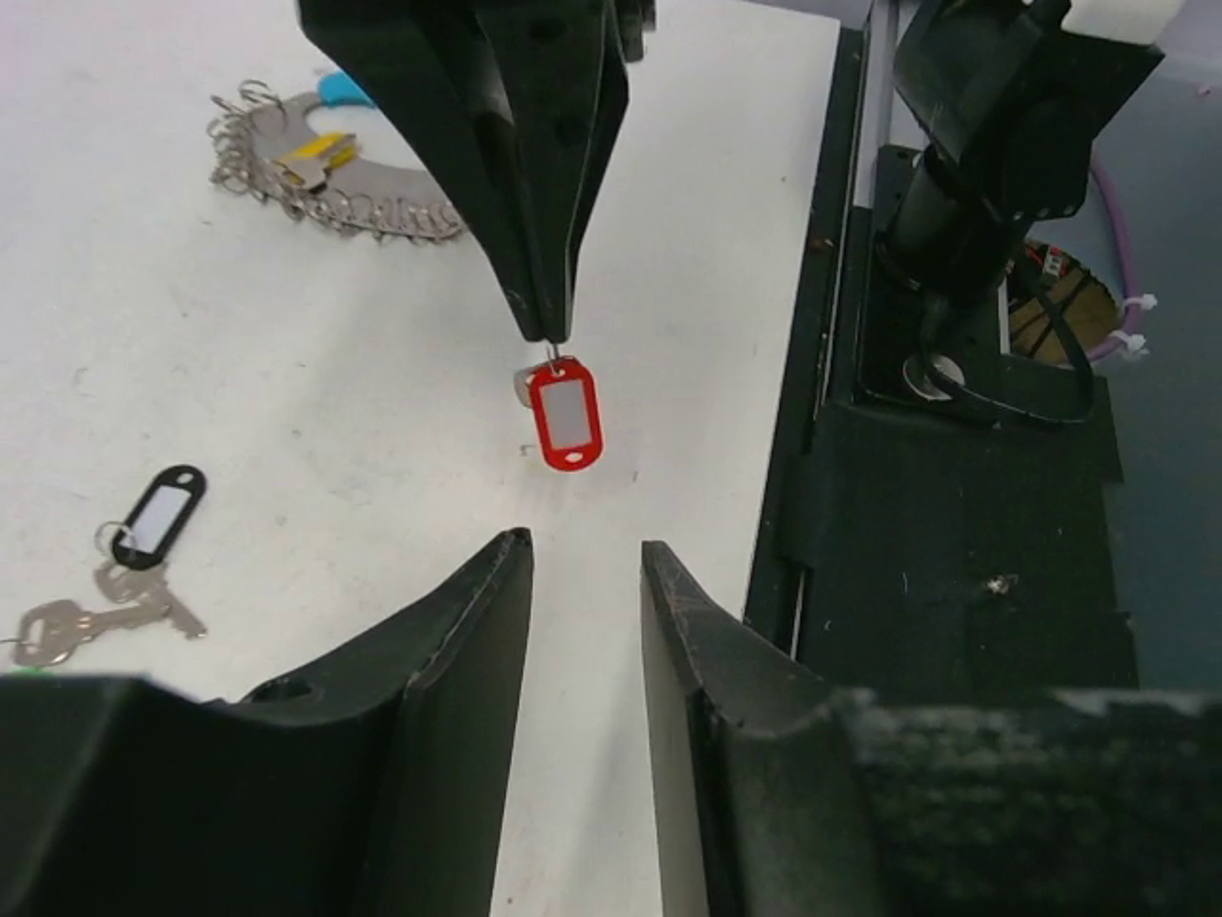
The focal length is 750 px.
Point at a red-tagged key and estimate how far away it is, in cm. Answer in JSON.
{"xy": [562, 386], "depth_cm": 24.6}
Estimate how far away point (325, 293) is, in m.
0.38
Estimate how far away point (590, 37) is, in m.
0.14
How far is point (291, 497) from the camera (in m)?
0.32
